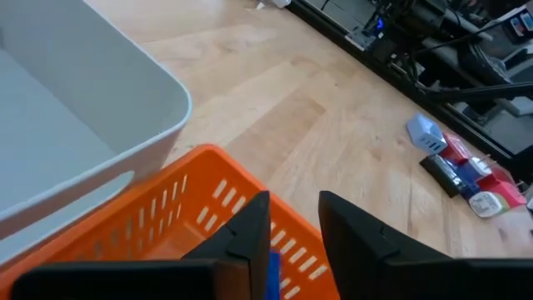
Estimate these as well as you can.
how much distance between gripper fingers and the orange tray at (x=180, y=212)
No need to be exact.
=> 8 centimeters
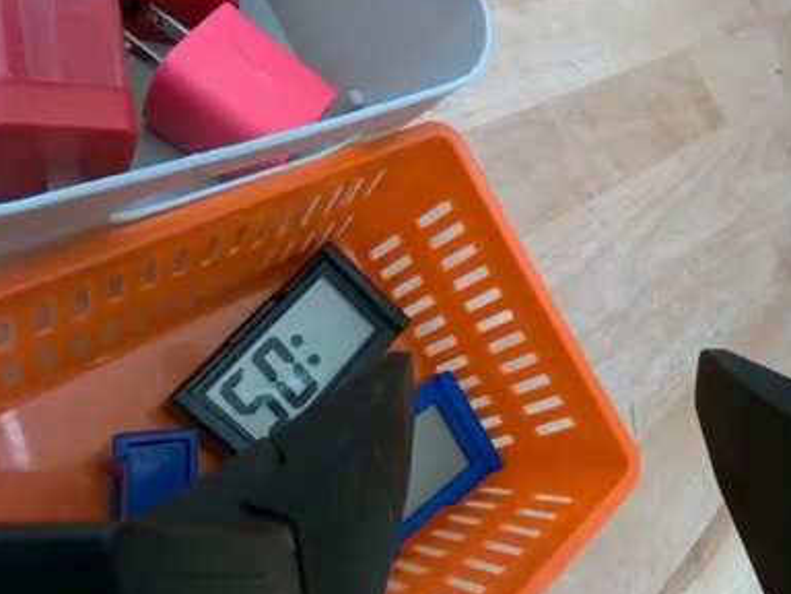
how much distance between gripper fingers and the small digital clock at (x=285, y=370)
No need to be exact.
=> 10 centimeters
